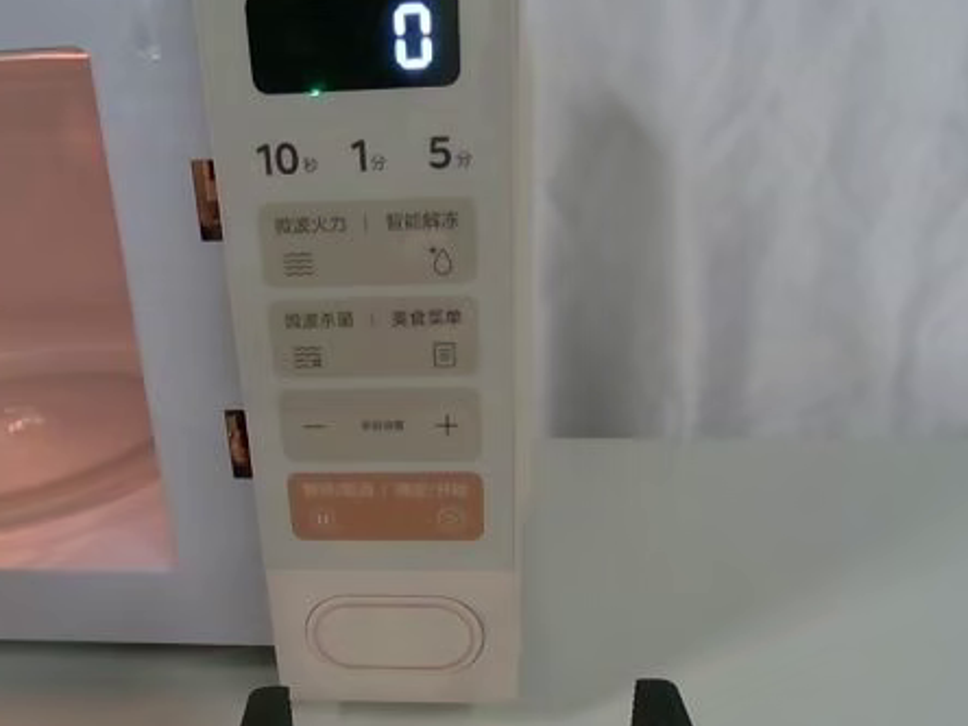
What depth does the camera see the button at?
11 inches
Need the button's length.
2 inches
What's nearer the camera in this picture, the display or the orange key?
the display
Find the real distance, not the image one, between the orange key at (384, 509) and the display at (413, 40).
5 inches
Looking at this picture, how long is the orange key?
2 inches
